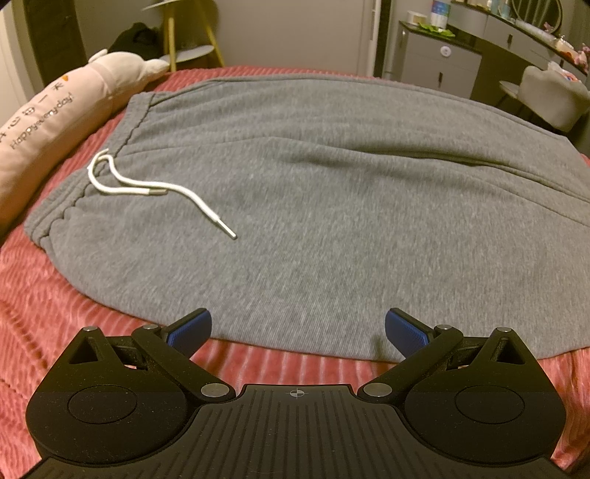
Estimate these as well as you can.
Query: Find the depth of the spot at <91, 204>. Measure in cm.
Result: 25.8 cm
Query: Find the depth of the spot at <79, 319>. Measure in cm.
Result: 18.1 cm
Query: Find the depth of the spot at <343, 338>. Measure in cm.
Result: 18.5 cm
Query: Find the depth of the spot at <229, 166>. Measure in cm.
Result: 27.4 cm
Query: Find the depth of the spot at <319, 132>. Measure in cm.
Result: 30.4 cm
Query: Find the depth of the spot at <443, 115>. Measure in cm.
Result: 33.2 cm
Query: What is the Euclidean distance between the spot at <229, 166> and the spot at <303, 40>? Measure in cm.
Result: 199.2 cm
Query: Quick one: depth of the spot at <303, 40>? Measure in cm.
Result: 166.3 cm
